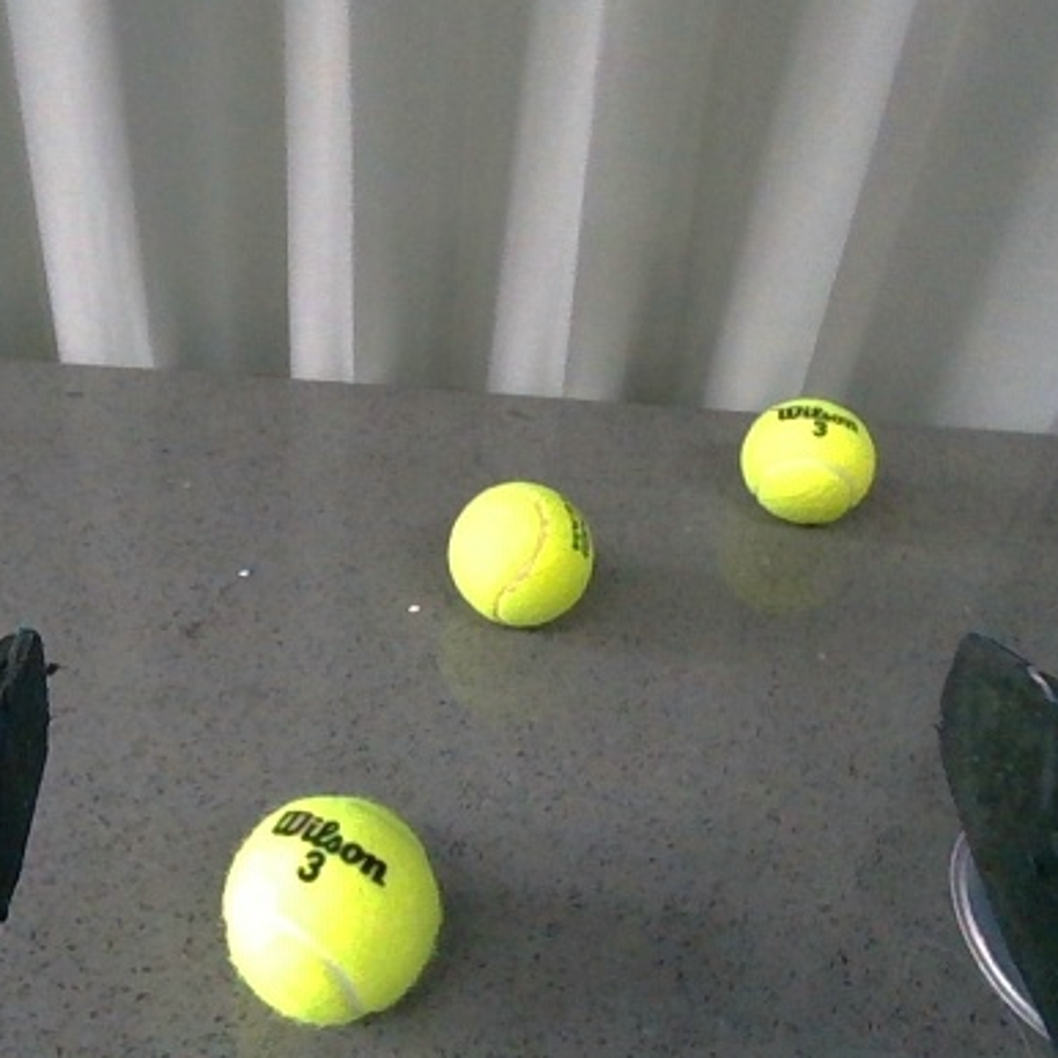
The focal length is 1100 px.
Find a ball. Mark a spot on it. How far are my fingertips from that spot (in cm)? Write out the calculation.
Where the fingertips would meet: pixel (481, 679), depth ≈ 10.2 cm
Ball: pixel (327, 897), depth ≈ 32.4 cm
Forward = object depth − fingertip depth = 32.4 − 10.2 = 22.2 cm
Right of the fingertips ≈ -2.6 cm
Down from the fingertips ≈ 11.2 cm
Straight-line distance = √(forward² + right² + down²) = √(22.2² + (-2.6)² + 11.2²) = 25.0 cm
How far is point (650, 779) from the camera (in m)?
0.441
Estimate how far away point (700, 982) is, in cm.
36.7
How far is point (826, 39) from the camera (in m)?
0.587
